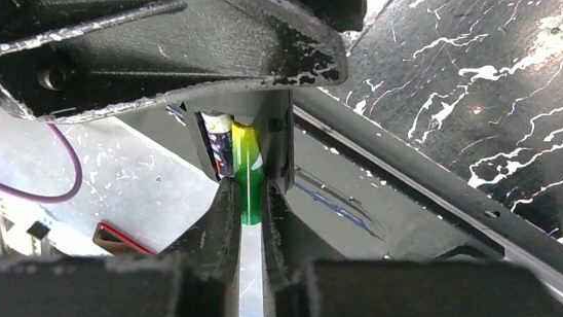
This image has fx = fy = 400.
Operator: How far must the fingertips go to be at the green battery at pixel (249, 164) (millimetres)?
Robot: about 17 millimetres
